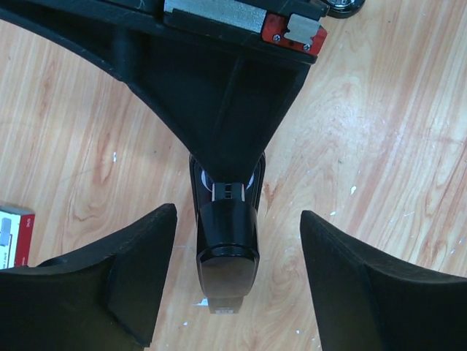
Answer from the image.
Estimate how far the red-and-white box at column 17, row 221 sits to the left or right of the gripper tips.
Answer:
left: 211 mm
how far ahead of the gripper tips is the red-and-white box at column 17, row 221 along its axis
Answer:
54 mm
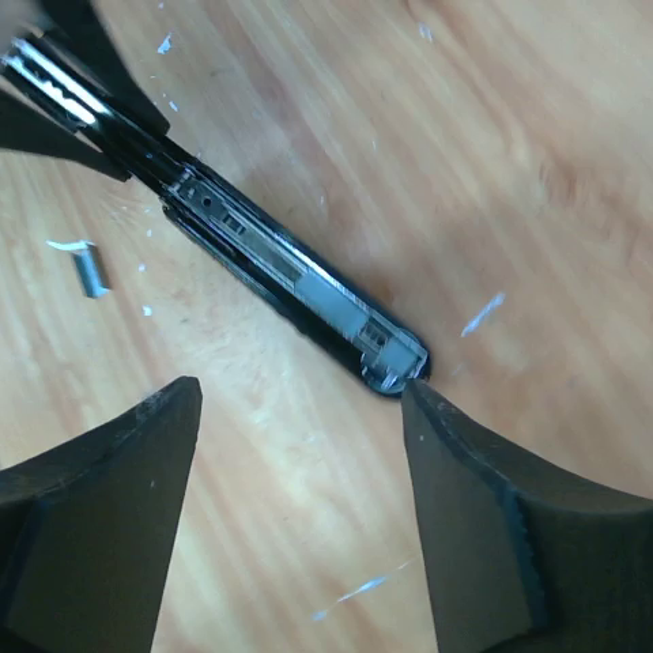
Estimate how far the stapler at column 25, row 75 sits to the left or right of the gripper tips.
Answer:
left: 115 mm
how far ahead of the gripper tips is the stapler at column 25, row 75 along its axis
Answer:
134 mm
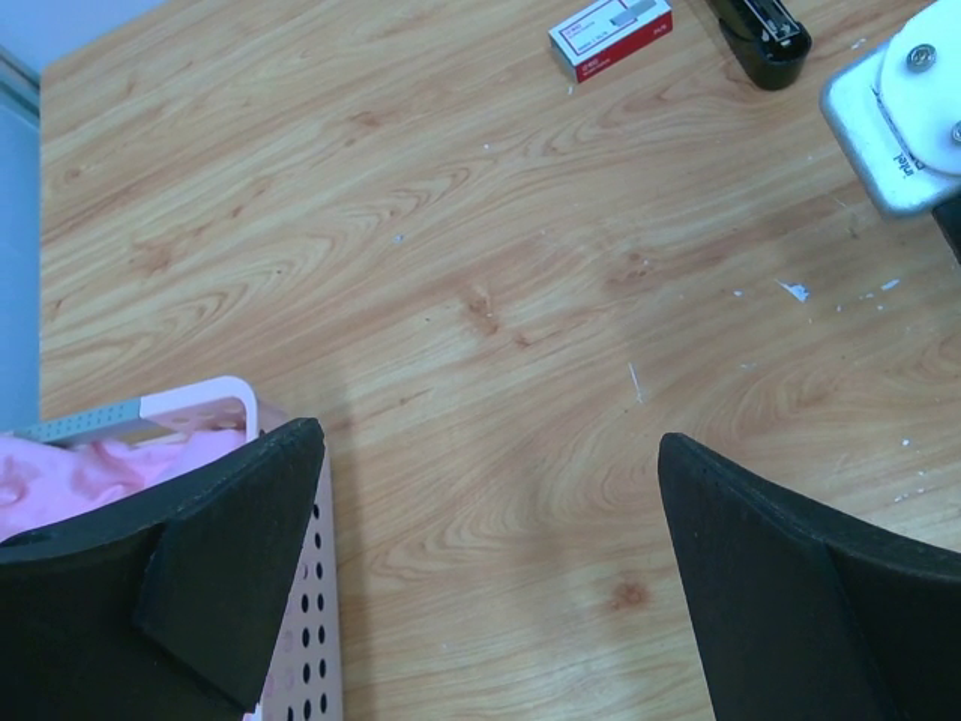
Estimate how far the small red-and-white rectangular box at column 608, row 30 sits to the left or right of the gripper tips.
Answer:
right: 68 mm
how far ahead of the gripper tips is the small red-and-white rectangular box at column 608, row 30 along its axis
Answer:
315 mm
